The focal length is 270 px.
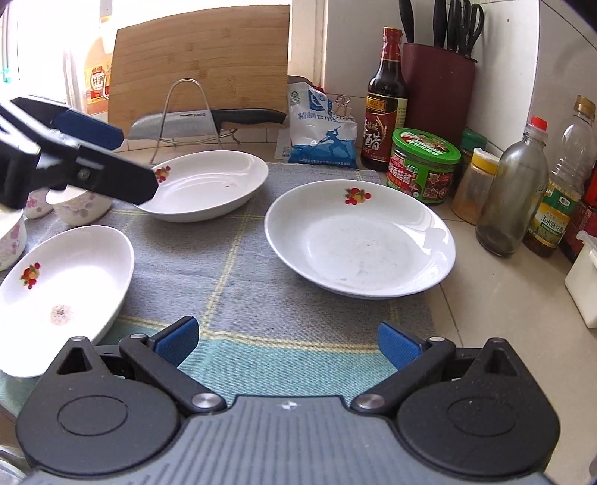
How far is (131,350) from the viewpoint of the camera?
2.93 inches

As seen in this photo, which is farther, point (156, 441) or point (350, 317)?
point (350, 317)

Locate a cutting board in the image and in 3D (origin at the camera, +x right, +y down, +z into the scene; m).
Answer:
(202, 56), at (-0.155, -0.358, 0.388)

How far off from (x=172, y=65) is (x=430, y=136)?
463mm

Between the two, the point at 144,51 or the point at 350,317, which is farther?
the point at 144,51

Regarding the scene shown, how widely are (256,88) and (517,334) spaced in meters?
0.509

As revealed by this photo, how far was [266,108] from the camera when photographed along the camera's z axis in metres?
0.432

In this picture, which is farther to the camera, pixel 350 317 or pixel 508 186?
pixel 508 186

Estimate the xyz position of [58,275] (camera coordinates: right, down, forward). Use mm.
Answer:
(-248, 22, 224)

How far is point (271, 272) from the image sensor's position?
0.816 feet

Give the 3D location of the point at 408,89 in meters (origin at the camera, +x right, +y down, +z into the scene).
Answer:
(0.195, -0.268, 0.360)

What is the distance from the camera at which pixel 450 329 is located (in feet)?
0.657

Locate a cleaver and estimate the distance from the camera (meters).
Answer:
[194,121], 0.427 meters

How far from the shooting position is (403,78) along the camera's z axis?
0.361m

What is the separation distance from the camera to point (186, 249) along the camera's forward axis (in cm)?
27.2

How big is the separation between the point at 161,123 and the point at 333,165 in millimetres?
318

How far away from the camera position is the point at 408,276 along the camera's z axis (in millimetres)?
231

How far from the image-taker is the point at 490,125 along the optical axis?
1.019ft

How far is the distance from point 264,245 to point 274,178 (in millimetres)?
155
